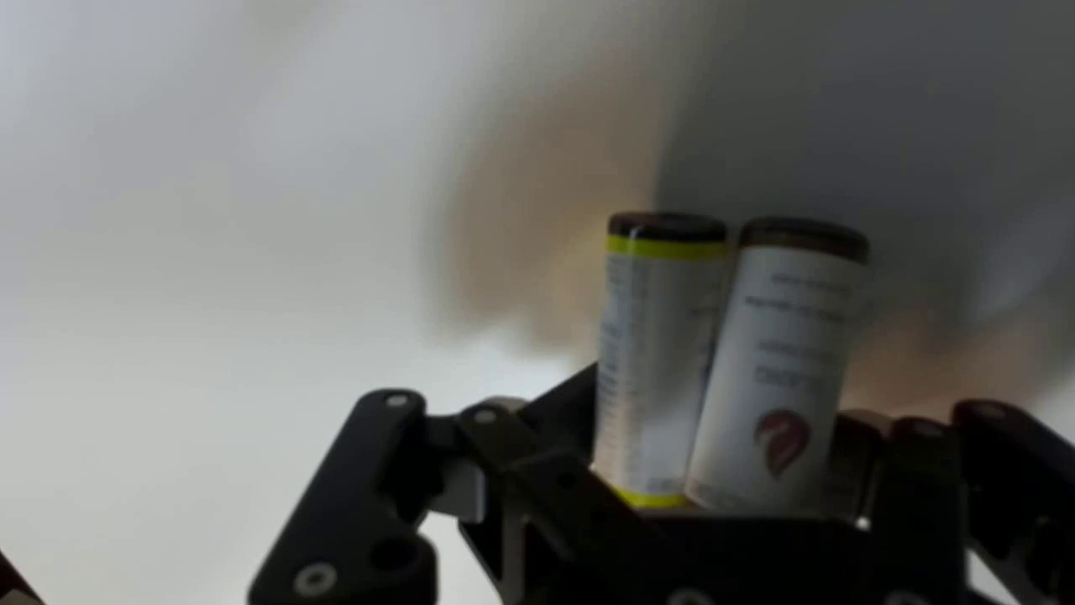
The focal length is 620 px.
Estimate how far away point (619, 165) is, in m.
0.133
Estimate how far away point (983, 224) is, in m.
0.122
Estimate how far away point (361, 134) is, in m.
0.143
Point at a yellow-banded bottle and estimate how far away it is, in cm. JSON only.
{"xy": [658, 362], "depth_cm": 12.3}
